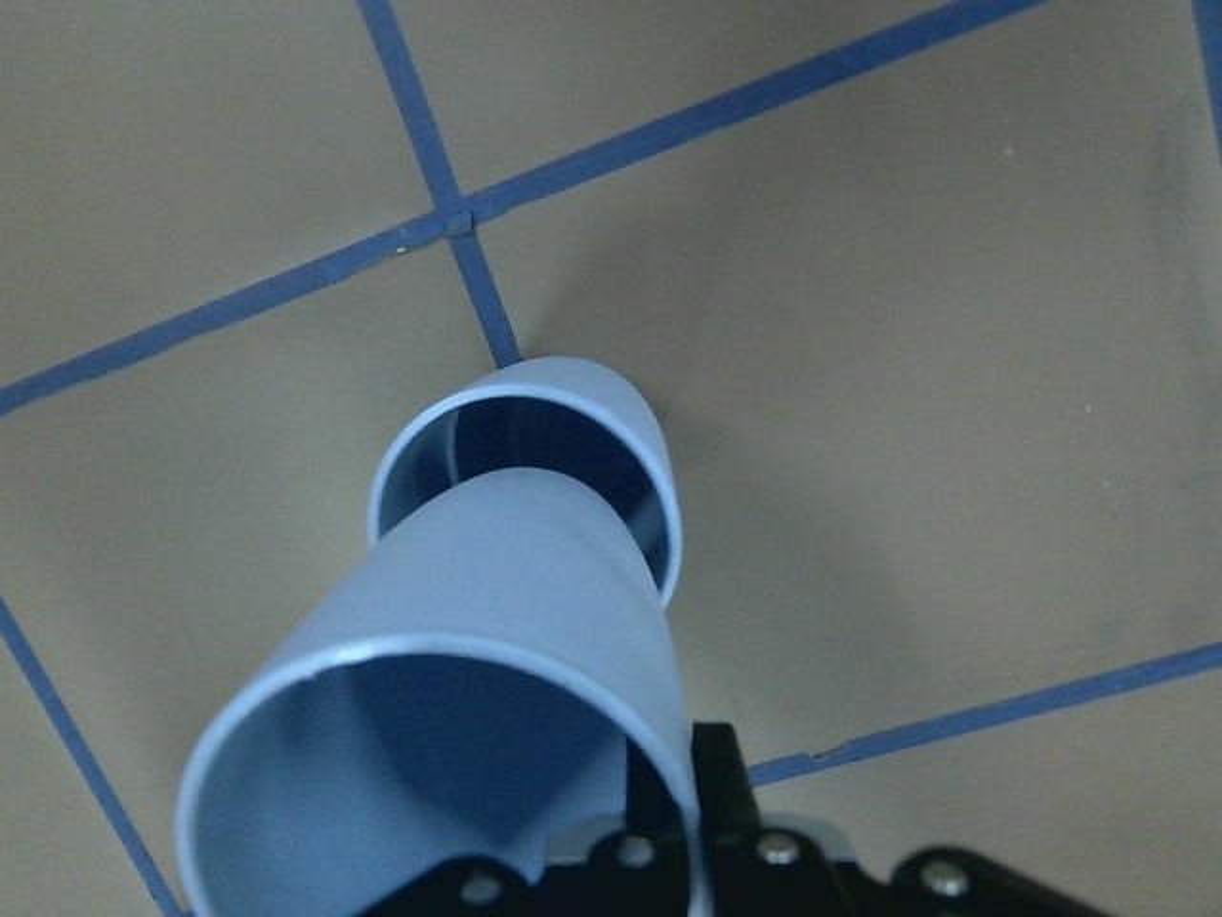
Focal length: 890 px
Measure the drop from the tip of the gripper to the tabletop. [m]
0.167 m.
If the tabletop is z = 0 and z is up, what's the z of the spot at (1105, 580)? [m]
0.000 m.
